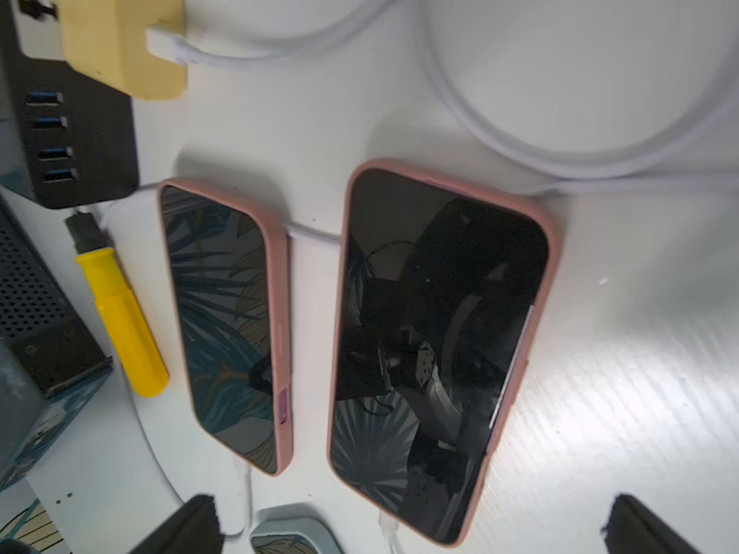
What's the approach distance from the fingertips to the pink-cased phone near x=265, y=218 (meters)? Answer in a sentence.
The pink-cased phone near x=265, y=218 lies ahead of the gripper tips, along the gripper axis, by 0.102 m.

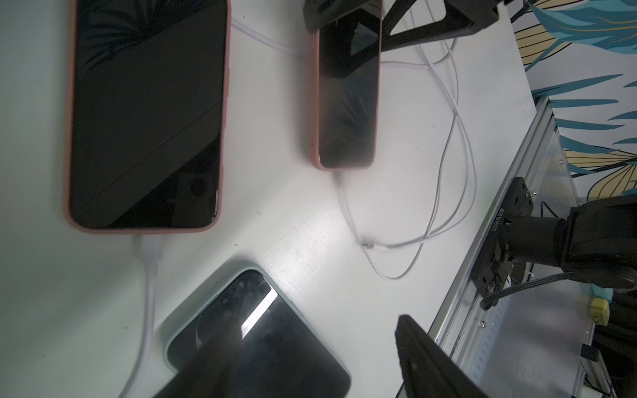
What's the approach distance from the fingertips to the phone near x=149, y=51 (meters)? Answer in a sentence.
The phone near x=149, y=51 lies ahead of the gripper tips, along the gripper axis, by 0.084 m.

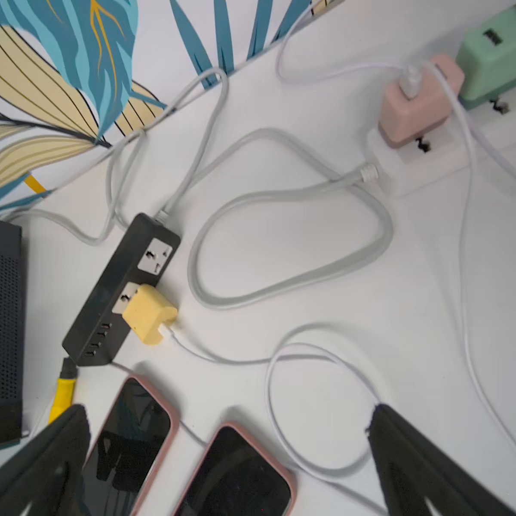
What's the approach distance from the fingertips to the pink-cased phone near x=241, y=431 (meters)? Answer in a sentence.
The pink-cased phone near x=241, y=431 lies ahead of the gripper tips, along the gripper axis, by 0.091 m.

